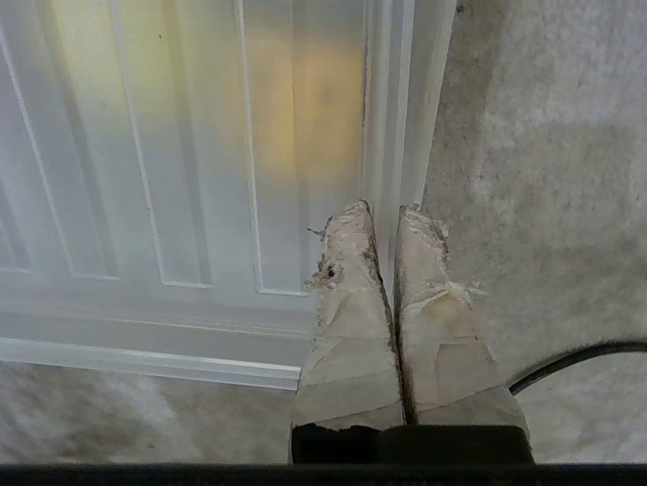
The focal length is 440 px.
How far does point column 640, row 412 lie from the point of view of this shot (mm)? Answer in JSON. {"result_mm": 263}
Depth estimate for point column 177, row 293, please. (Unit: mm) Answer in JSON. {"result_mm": 250}
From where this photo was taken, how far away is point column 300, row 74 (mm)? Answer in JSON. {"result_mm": 181}
